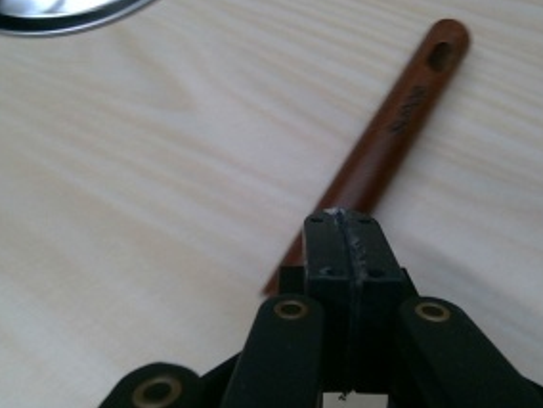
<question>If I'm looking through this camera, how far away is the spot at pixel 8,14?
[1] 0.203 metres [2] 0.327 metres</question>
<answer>[1] 0.203 metres</answer>
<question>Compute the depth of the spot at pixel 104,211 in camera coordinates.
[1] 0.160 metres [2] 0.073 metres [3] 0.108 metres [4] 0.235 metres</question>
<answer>[1] 0.160 metres</answer>
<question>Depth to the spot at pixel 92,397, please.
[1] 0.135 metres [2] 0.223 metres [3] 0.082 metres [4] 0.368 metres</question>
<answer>[1] 0.135 metres</answer>
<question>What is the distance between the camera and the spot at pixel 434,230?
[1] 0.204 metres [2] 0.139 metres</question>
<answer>[2] 0.139 metres</answer>
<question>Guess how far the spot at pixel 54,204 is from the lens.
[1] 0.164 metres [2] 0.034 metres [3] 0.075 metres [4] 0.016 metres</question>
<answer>[1] 0.164 metres</answer>
